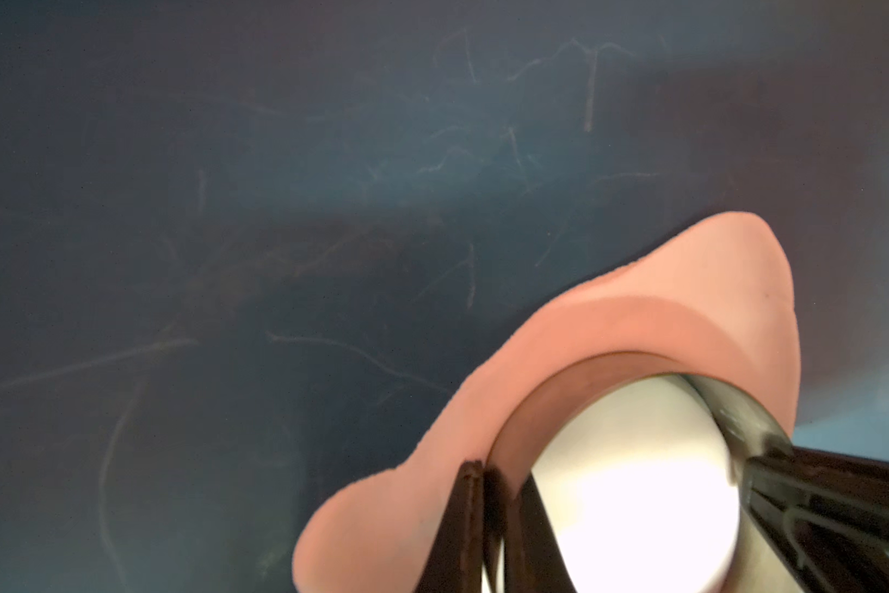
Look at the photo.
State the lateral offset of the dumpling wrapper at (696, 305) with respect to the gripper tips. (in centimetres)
right by 5.9 centimetres
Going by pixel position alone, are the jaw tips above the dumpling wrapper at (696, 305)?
no
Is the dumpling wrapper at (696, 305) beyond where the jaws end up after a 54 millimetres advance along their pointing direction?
no
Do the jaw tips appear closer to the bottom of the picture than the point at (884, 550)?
no
